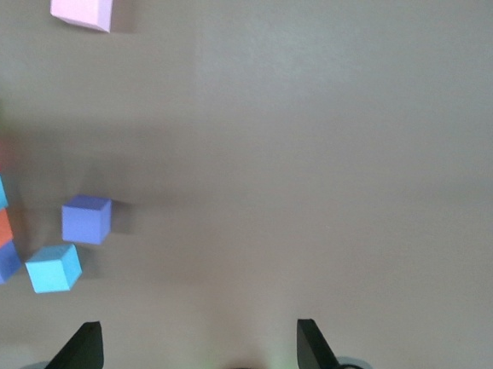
Is the target, the blue block @ (88,213), left or right of where the fingers are? Answer in JSON.
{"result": "left"}
What distance separates the blue block @ (88,213) from the camera, in inches? Answer in JSON.
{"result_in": 20.6}
